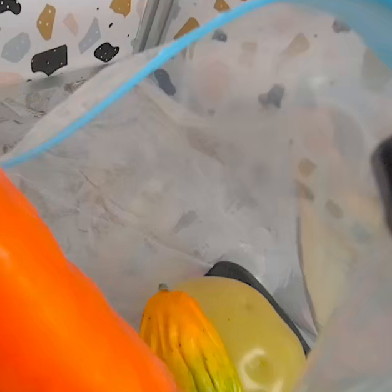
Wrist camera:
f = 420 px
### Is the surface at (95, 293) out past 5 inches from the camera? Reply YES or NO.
NO.

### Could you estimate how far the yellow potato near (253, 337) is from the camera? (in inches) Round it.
About 9 inches.

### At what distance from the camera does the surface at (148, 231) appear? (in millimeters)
About 399 millimeters.

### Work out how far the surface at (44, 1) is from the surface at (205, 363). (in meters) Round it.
About 0.42 meters.

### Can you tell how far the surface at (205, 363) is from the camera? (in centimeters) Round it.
About 19 centimeters.

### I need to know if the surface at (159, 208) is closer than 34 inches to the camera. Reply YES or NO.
YES.

